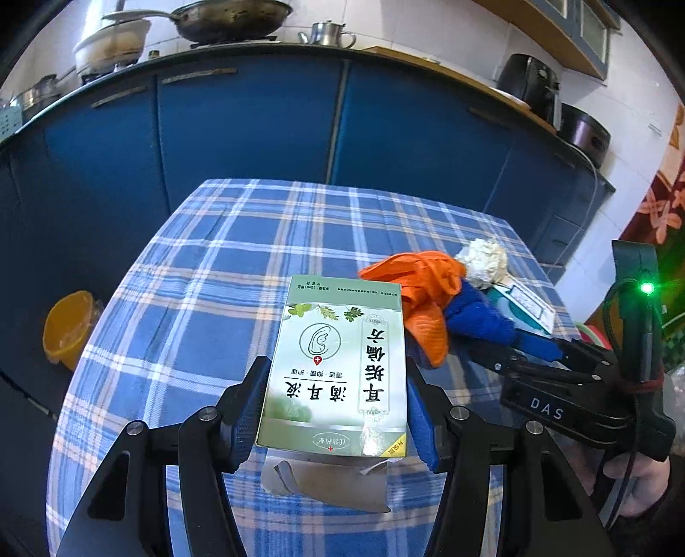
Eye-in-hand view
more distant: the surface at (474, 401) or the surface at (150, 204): surface at (150, 204)
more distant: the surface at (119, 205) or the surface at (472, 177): surface at (472, 177)
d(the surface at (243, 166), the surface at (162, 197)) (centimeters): 21
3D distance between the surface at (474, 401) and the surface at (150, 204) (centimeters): 69
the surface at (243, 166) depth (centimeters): 49
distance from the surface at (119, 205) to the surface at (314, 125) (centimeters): 50
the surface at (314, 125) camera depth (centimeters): 45
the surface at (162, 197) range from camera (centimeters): 48
